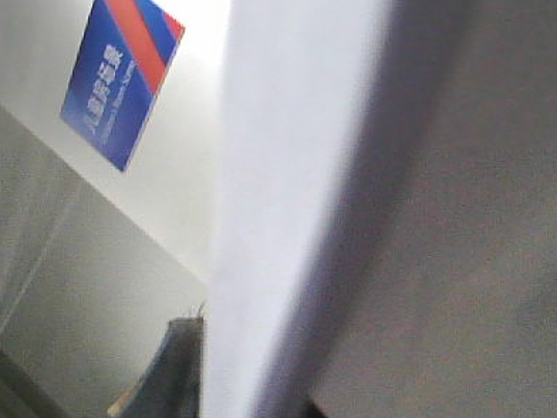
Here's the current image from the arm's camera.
Query: Camera distance of the paper near (304, 158)?
[A] 83 mm [B] 39 mm
Result: A
Query: Camera distance of point (250, 414)?
[A] 61 mm [B] 37 mm [C] 22 mm
Result: A
Query: Camera distance of point (456, 113)?
[A] 187 mm [B] 303 mm
Result: B
Query: Camera distance of point (41, 39)?
[A] 2085 mm [B] 1093 mm
Result: A
Query: Camera distance of point (336, 181)?
[A] 71 mm [B] 198 mm [C] 100 mm [D] 141 mm
Result: D
Query: Camera distance of point (371, 44)?
[A] 176 mm [B] 102 mm
Result: B
